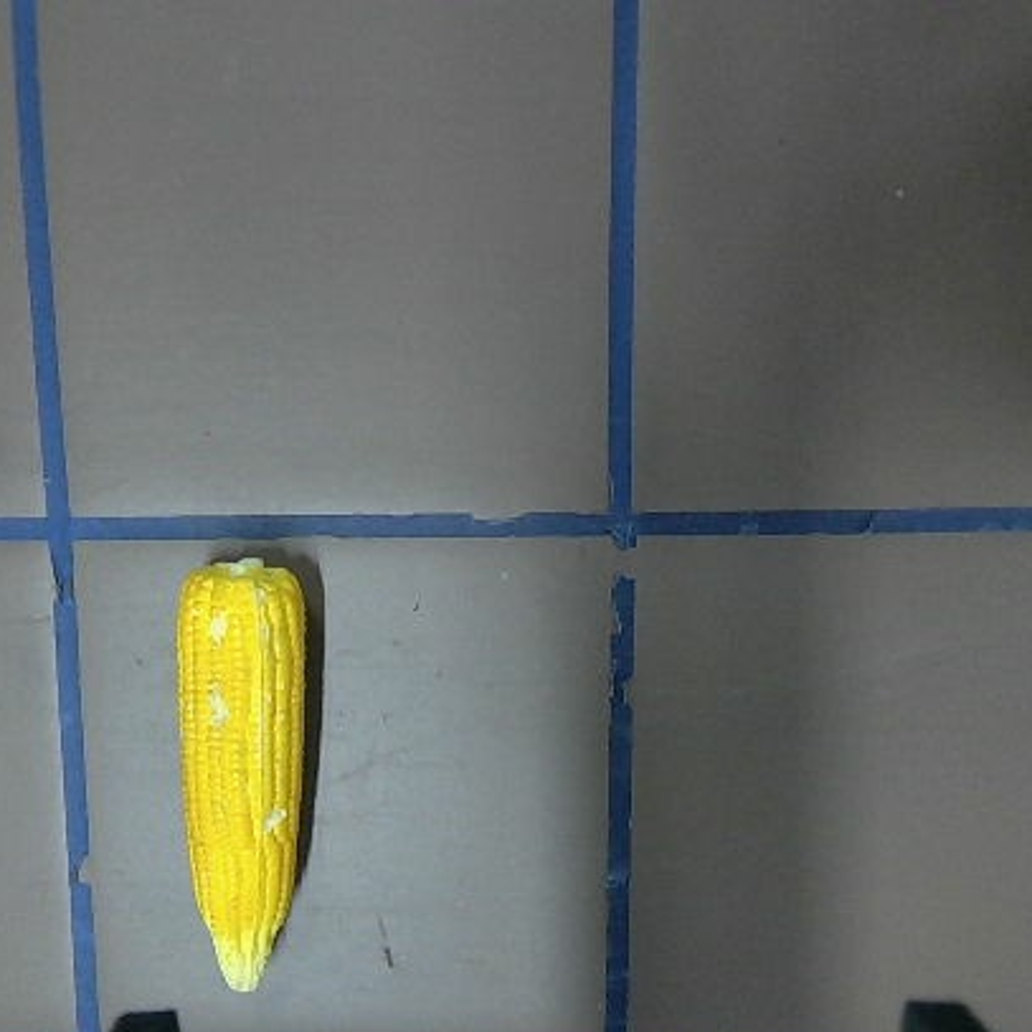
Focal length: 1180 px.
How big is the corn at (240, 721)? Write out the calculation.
Real size ≈ 18.7 cm
Opposite edges: (240, 561), (240, 990)
Size in the image = 990 − 561 = 429 px
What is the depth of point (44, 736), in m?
0.525
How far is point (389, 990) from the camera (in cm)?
53.9
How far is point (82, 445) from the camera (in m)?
0.503
